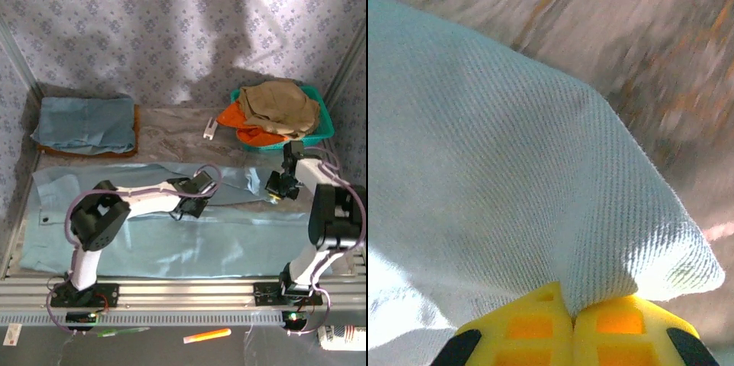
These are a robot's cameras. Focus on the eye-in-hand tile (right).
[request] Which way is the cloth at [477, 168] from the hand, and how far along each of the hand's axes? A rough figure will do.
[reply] 3 centimetres to the left, 3 centimetres up and 2 centimetres forward.
